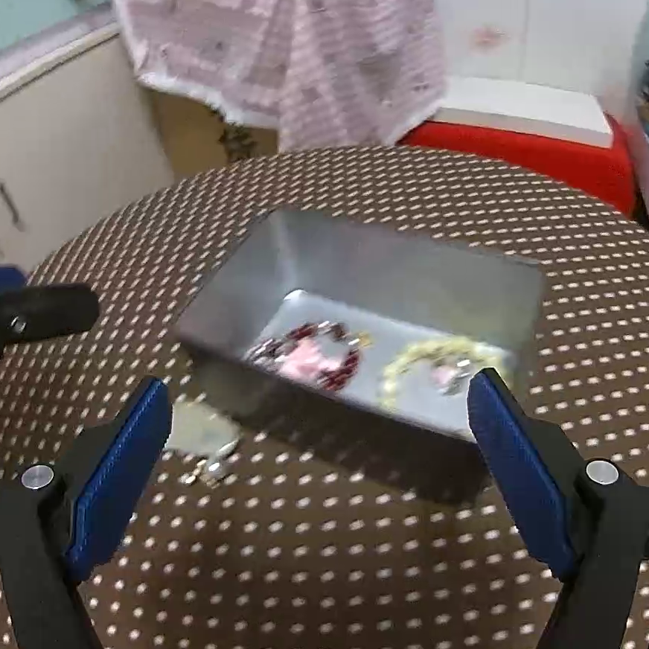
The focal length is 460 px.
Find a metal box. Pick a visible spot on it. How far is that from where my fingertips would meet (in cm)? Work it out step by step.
Where the fingertips would meet: pixel (318, 392), depth: about 12.9 cm
Metal box: pixel (403, 289), depth: about 24.1 cm
Ahead = object depth - fingertip depth = 24.1 - 12.9 = 11.2 cm
Right of the fingertips: about 4.6 cm
Down from the fingertips: about -2.4 cm
Distance = sqrt(ahead^2 + right^2 + down^2) = sqrt(11.2^2 + 4.6^2 + (-2.4)^2) = 12.3 cm
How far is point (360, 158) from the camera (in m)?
0.41
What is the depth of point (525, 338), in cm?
21.8
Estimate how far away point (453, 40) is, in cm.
132.7
